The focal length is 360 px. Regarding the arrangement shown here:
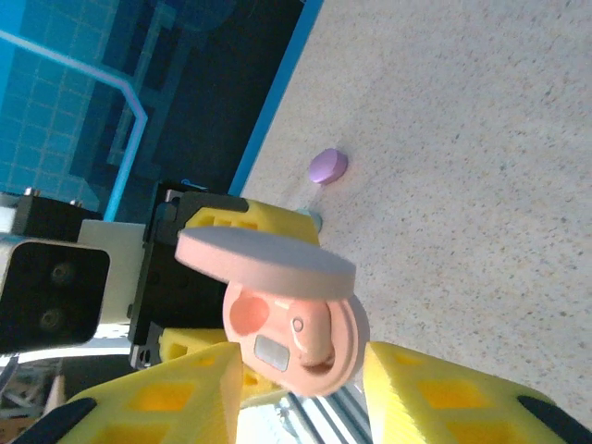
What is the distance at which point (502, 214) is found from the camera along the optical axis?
1.079 feet

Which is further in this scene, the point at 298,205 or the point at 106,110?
the point at 106,110

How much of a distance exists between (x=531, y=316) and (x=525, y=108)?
0.188 meters

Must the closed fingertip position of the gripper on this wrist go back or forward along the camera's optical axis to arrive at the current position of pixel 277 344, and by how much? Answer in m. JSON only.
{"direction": "forward", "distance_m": 0.030}

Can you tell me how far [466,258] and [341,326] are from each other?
0.279 m

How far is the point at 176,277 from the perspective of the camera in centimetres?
18.0

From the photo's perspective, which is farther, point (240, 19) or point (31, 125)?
point (240, 19)

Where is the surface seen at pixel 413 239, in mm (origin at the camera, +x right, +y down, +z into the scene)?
(128, 15, 397)

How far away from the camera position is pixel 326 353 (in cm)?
11.2

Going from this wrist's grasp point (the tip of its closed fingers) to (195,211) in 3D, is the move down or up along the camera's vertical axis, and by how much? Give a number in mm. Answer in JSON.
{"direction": "up", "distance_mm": 41}

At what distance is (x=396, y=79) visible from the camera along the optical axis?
0.470 meters

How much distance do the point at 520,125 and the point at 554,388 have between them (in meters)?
0.225

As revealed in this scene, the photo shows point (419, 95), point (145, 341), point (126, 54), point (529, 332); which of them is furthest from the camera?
point (126, 54)

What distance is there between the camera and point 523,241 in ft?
1.017

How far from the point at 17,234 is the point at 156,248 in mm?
54

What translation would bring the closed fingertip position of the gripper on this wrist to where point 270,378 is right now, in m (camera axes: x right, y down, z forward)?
(-0.011, 0.018, 0.032)

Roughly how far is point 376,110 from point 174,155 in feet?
1.407

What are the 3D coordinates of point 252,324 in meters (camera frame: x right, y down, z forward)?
(-0.017, 0.037, 0.135)

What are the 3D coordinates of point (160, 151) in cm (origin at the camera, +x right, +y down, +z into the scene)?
(-26.9, -14.7, 71.0)

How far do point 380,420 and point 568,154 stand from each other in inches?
12.58

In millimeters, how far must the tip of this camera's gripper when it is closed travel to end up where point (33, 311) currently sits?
105

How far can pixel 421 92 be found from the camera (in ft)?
1.419

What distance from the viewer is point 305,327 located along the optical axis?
11.2cm

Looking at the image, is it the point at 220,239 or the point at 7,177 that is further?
the point at 7,177

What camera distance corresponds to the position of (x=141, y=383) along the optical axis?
6.9cm

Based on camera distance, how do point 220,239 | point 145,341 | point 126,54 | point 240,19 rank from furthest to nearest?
1. point 240,19
2. point 126,54
3. point 145,341
4. point 220,239

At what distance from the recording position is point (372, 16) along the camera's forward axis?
537 mm
